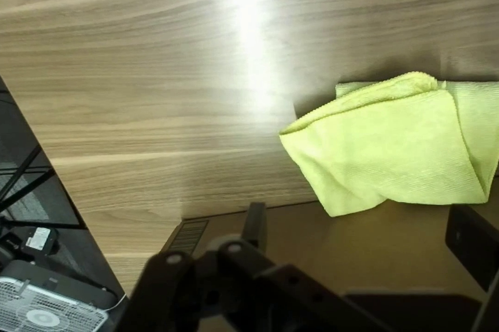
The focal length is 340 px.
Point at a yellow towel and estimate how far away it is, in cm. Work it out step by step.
Position in the image: (400, 143)
Edge pixels: (396, 77), (407, 202)
Size in the image = sqrt((407 - 396)**2 + (202 - 77)**2) = 125 px
Physical size ~ 12.2 cm
Depth = focal length * physical size / size in the image = 340 * 12.2 / 125 = 33.2 cm
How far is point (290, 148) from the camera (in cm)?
33.1
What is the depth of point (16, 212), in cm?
157.0
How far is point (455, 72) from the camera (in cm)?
31.4
